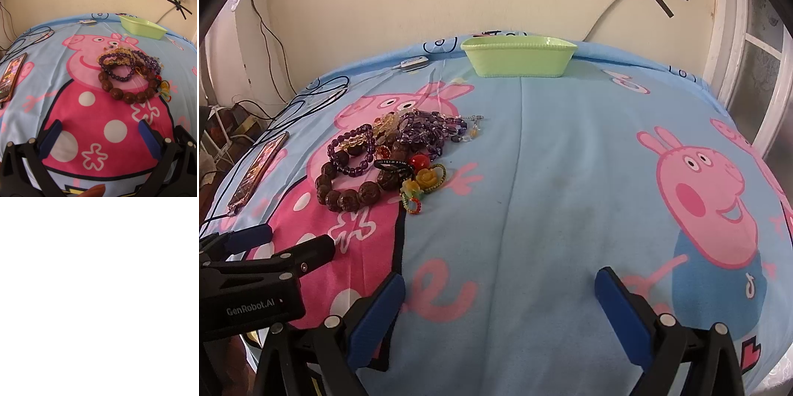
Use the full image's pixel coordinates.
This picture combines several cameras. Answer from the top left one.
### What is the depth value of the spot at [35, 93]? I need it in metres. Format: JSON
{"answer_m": 0.132}

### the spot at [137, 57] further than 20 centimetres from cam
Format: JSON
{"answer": false}

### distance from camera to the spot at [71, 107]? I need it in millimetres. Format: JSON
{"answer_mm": 122}

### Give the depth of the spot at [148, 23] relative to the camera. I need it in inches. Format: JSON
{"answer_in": 11.5}

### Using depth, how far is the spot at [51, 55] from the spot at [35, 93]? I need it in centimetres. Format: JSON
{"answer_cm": 10.9}

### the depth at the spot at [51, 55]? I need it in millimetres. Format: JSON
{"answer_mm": 185}

